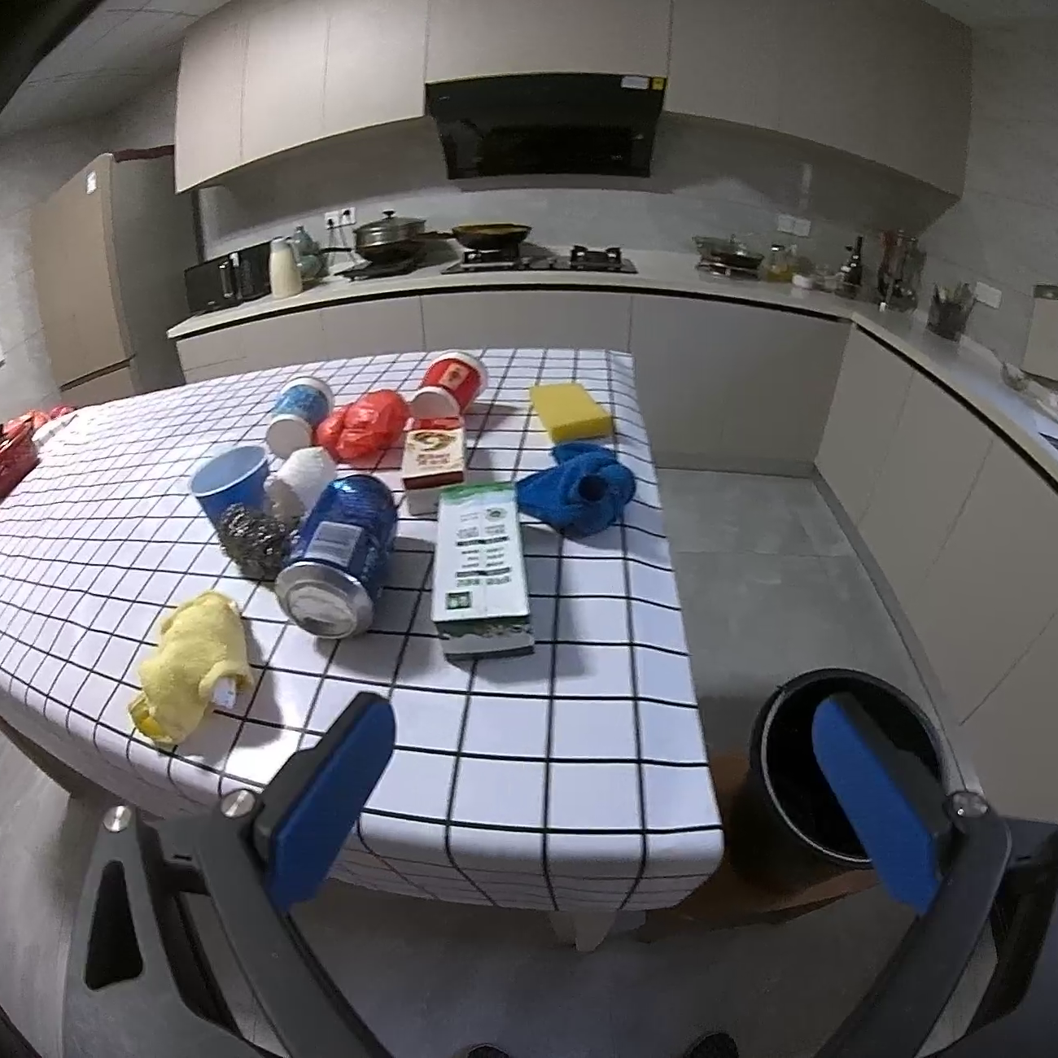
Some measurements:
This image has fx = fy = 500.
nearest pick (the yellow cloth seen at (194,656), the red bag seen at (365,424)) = yellow cloth
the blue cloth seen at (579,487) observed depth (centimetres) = 33
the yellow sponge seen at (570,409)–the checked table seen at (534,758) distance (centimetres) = 35
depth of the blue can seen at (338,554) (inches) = 10
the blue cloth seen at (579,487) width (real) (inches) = 3
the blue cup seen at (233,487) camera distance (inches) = 12
